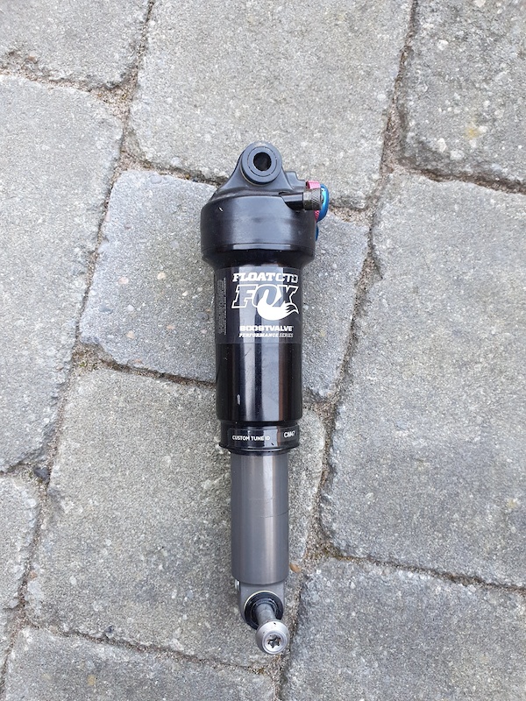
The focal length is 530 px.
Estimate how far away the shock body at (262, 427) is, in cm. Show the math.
Endpoints: (278, 150), (239, 605)
Actual span ≈ 20.6 cm
Apparent span = √((278 − 239)² + (605 − 150)²) = 457 px
Distance = focal length × actual span ÷ apparent span = 530 × 20.6 ÷ 457 = 23.9 cm
